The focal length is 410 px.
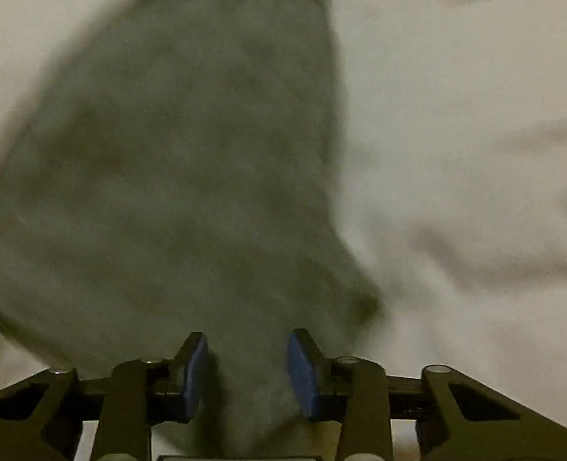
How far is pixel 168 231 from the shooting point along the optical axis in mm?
198

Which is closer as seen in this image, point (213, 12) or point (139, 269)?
point (139, 269)

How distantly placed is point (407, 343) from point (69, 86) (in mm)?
270

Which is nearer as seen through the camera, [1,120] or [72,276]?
[72,276]

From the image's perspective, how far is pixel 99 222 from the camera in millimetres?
206

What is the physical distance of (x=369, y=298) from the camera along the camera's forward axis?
17.8 centimetres

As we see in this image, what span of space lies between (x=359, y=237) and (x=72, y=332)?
5.82 inches

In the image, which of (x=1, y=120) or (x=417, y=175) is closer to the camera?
(x=417, y=175)

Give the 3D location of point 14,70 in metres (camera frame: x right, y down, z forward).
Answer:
(-0.311, -0.196, 0.393)

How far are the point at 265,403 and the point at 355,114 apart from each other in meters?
0.166

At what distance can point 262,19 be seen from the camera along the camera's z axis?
0.272m

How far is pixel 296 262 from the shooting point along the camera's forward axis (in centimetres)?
18.5

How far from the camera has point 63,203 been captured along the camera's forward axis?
0.708 ft

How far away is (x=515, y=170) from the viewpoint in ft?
0.638

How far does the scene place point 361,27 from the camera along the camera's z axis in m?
0.279

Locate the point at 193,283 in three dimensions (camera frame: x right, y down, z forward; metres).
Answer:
(-0.041, 0.024, 0.186)

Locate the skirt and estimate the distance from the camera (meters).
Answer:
(178, 160), 0.214 meters

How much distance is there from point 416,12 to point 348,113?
5.03 inches
